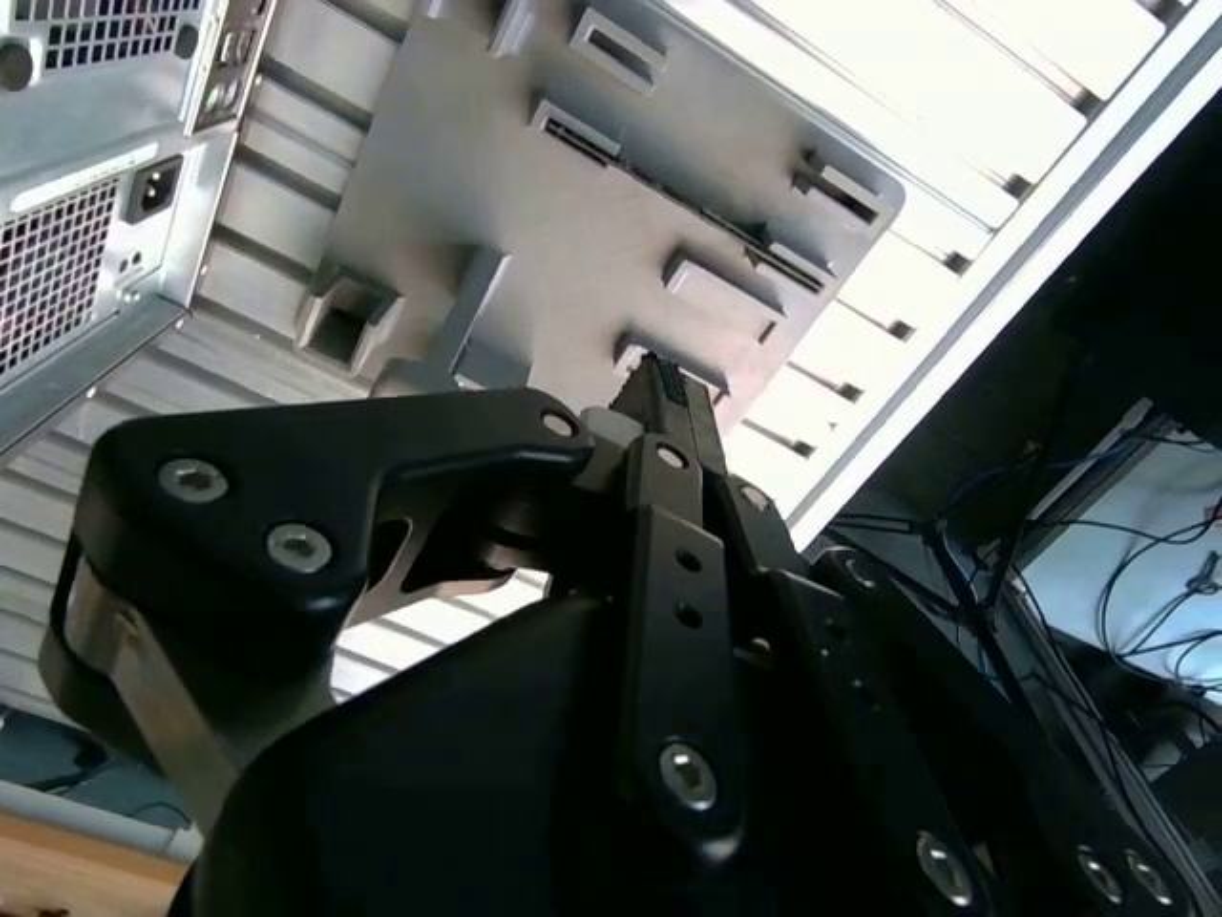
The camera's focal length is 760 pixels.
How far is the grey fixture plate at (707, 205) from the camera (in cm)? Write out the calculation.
True size ~ 23.2 cm
Opposite edges: (357, 164), (870, 247)
Apparent size = sqrt((870 - 357)**2 + (247 - 164)**2) = 520 px
Depth = focal length * true size / apparent size = 760 * 23.2 / 520 = 33.9 cm
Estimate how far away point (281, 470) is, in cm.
8.3
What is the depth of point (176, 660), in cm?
7.1
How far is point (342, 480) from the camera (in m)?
0.086
